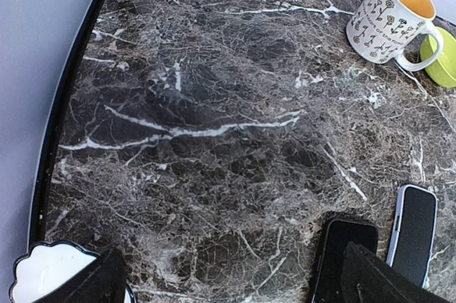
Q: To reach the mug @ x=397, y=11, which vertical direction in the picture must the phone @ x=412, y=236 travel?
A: up
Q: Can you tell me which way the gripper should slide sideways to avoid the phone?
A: left
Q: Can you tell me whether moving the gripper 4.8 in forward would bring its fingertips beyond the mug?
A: No.
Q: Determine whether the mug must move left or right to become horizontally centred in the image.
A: left
